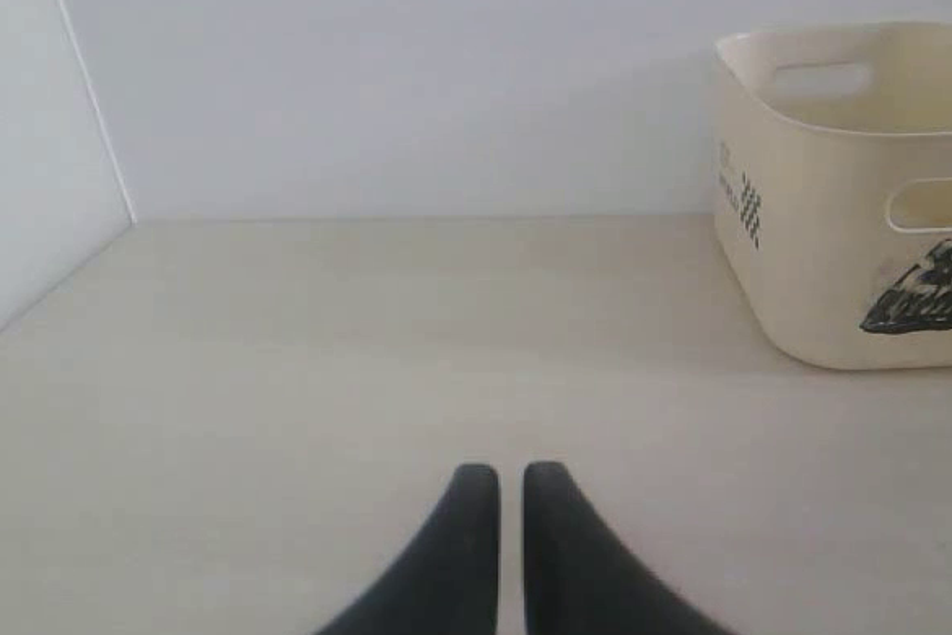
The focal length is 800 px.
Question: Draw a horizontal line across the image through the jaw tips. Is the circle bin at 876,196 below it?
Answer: no

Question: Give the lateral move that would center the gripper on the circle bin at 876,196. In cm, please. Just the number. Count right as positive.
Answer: 17.1

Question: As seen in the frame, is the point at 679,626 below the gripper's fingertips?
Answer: yes

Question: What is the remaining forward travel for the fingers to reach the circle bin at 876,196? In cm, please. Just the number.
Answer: 28.0

